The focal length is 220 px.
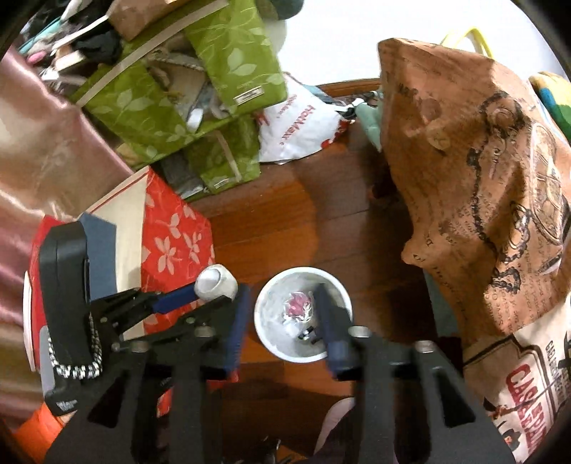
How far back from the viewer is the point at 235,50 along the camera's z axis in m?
0.29

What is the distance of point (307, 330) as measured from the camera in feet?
1.74

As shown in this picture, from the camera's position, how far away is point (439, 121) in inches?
8.31

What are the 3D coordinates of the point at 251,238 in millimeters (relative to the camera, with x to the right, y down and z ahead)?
(-87, 7, 686)

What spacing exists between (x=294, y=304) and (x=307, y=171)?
444 millimetres

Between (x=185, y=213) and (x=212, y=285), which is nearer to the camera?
(x=212, y=285)

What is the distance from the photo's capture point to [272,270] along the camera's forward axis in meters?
0.63

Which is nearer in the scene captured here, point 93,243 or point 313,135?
point 93,243

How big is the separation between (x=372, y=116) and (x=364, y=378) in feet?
2.42

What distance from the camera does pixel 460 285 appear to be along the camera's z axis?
213 mm

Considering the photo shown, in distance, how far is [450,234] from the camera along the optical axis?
19.3 cm

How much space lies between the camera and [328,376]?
0.49 m

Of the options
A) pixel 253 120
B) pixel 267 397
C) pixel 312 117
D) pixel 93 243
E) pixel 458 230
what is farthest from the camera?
pixel 253 120

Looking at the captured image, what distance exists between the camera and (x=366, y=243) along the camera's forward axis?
1.957 feet

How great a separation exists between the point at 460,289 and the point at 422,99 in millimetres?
279

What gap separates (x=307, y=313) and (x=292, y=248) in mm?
197

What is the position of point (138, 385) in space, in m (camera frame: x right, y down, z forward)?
(-0.047, 0.049, 0.049)

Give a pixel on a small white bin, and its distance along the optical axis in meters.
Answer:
(303,314), 0.547 meters

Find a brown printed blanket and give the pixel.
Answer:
(481, 160)
